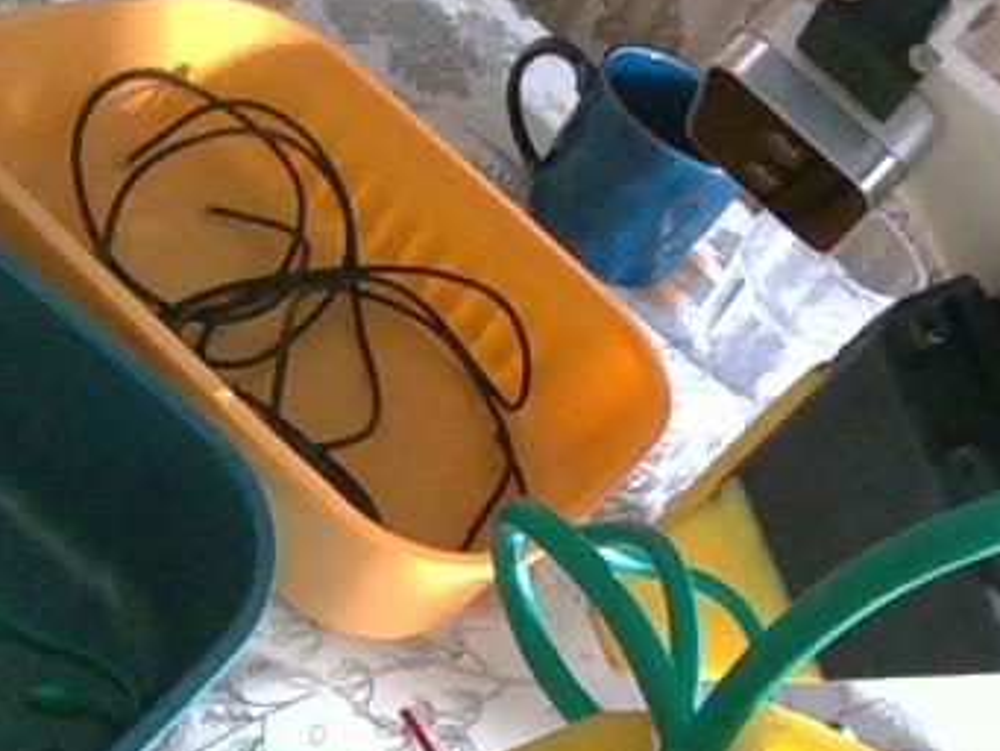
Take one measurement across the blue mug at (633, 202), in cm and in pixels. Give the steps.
Physical size ~ 10.9 cm
Edge pixels: (600, 59), (652, 282)
Size in pixels = sqrt((652 - 600)**2 + (282 - 59)**2) = 229 px
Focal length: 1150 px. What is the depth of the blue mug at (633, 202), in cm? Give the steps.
Distance from the camera = focal length * physical size / size in pixels = 1150 * 10.9 / 229 = 54.7 cm
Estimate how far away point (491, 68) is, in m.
0.637
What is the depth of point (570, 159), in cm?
52.8
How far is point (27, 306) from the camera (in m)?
0.297
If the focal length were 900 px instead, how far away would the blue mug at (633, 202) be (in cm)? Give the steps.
Distance from the camera = focal length * physical size / size in pixels = 900 * 10.9 / 229 = 42.8 cm
